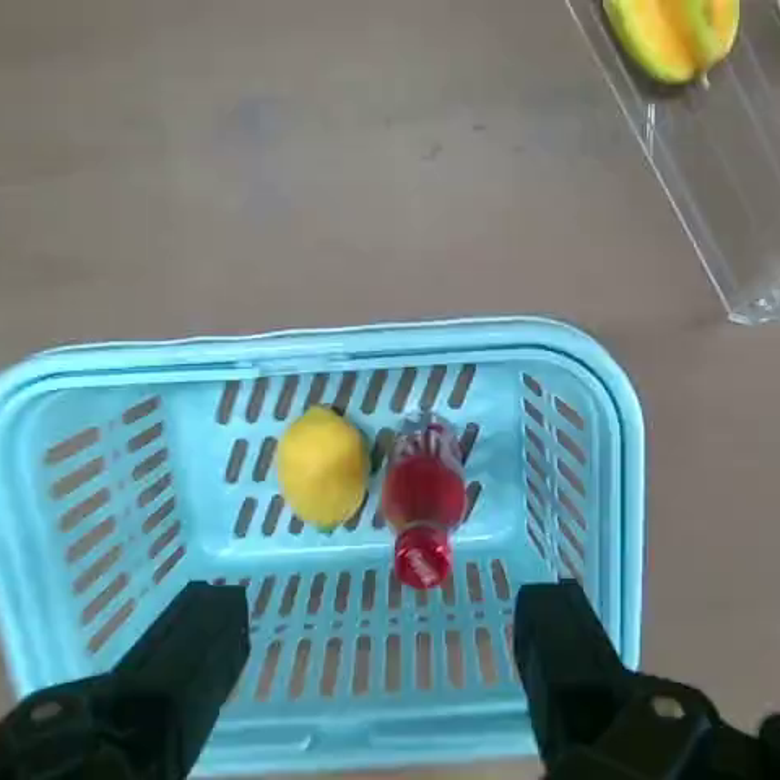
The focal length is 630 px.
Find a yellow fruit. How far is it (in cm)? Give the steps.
Pixel: (322, 465)
Opposite edges: (285, 429), (362, 506)
Size in the image = sqrt((362 - 285)^2 + (506 - 429)^2) = 109 px
Physical size: about 7.6 cm
Distance = focal length * physical size / size in the image = 630 * 7.6 / 109 = 43.9 cm
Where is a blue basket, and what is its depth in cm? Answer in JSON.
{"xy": [306, 345], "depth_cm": 28.0}
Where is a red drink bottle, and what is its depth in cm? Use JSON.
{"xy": [424, 496], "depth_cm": 34.4}
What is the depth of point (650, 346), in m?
0.466
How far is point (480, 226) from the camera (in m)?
0.444
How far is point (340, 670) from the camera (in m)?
0.380
